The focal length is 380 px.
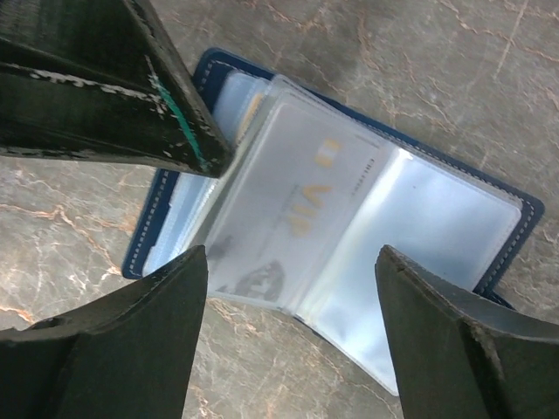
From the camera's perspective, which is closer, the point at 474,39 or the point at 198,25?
the point at 474,39

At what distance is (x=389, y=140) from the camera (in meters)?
0.160

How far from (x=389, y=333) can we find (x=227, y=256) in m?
0.070

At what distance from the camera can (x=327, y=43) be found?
18.6 cm

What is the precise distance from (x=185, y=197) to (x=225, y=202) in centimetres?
1.6

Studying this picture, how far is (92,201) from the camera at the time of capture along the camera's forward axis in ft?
0.707

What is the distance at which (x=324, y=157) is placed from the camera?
0.495 feet

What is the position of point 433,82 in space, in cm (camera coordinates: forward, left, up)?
(17.5, -7.3, 6.0)

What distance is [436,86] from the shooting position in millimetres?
175

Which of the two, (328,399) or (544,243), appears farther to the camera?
(328,399)

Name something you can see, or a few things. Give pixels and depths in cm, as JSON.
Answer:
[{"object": "card holder", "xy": [451, 210], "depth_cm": 14.6}, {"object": "pale credit card", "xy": [312, 201], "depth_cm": 15.9}]

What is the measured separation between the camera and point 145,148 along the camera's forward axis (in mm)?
125

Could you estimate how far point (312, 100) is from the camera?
138 mm

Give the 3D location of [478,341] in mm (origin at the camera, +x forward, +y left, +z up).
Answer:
(65, -35, -24)

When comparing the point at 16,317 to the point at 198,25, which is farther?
the point at 16,317

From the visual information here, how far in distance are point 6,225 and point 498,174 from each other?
0.270 meters

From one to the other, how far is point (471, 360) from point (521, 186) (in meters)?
0.132

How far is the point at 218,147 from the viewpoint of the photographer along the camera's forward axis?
134 millimetres
